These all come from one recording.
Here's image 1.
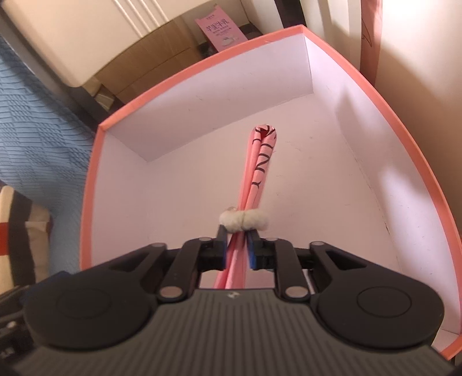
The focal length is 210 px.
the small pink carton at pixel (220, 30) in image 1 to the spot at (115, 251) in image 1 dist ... 106.9 cm
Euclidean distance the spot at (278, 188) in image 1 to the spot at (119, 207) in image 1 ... 20.7 cm
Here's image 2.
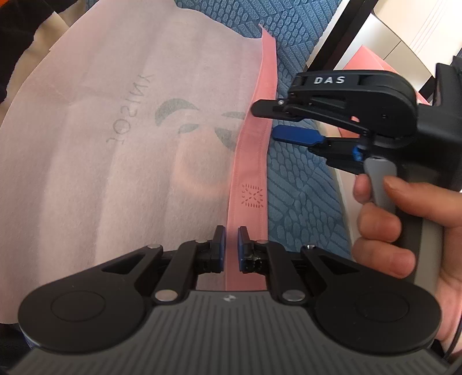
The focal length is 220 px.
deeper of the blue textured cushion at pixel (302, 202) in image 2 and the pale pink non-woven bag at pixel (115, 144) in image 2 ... the blue textured cushion
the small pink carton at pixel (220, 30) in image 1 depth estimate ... 86.0 cm
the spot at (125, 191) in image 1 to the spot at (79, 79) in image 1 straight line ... 20.4 cm
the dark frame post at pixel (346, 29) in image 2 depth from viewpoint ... 25.0 cm
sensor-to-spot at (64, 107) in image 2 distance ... 15.1 cm
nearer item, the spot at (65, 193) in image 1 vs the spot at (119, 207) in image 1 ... the spot at (119, 207) in image 1
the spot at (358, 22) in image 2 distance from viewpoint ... 23.1 cm
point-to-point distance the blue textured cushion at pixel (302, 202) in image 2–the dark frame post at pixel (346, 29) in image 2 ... 29.2 cm
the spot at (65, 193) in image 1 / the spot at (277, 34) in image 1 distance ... 50.4 cm
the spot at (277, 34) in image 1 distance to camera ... 20.8 cm
